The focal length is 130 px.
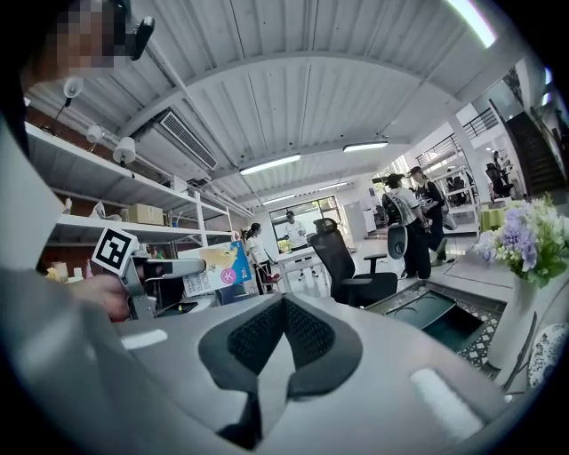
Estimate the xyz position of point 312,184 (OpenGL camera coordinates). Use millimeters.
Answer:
(924, 1454, -4422)

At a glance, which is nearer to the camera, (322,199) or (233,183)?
(233,183)

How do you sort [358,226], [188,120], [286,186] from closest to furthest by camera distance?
1. [188,120]
2. [286,186]
3. [358,226]

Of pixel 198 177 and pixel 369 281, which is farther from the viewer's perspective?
pixel 198 177

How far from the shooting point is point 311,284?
2.657m

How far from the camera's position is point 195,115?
4.063 ft

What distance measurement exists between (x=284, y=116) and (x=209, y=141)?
4.132 ft

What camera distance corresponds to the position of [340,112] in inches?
69.87

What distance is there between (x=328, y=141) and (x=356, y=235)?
4009 mm

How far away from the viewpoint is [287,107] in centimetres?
155.0

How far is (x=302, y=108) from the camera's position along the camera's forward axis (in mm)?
1625

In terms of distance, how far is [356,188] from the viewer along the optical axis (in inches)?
193.08

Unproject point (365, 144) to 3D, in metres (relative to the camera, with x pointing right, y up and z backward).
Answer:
(1.677, 1.724, -2.295)

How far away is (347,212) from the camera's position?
512.2 cm

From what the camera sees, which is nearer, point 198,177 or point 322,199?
point 198,177

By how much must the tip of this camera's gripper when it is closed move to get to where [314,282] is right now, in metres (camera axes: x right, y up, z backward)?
(0.629, -1.147, -2.638)

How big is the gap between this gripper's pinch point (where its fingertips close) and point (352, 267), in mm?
1424

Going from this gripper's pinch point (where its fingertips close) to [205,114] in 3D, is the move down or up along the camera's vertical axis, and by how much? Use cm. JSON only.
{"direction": "up", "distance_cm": 151.3}

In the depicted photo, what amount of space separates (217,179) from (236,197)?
5.678ft

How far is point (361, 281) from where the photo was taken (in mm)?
820

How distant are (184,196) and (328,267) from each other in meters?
1.741

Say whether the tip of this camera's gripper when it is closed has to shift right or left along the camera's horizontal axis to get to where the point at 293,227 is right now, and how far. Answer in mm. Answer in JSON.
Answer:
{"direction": "right", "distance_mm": 184}

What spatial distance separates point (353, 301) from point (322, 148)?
2.898 m

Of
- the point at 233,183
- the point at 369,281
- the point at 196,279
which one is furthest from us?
the point at 233,183

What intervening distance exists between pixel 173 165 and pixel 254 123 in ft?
4.643

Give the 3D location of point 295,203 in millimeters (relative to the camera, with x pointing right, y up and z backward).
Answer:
(370, 871, -4847)

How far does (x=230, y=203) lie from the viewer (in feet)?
11.801
